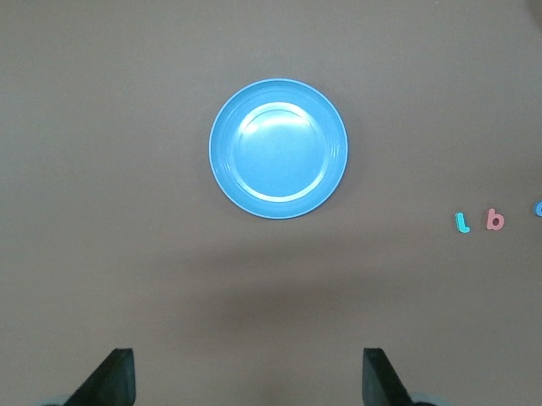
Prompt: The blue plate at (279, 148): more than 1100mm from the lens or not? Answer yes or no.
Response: no

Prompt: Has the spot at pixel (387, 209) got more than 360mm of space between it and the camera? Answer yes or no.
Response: yes

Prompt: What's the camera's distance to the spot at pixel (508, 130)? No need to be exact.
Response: 564mm

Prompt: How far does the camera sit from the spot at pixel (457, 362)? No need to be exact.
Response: 609mm

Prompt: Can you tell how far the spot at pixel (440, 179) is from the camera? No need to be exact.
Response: 575mm

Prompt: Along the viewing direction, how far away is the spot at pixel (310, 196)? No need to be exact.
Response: 569mm

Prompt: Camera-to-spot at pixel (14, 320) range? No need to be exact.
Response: 615mm

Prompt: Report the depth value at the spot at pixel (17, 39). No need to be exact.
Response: 560mm

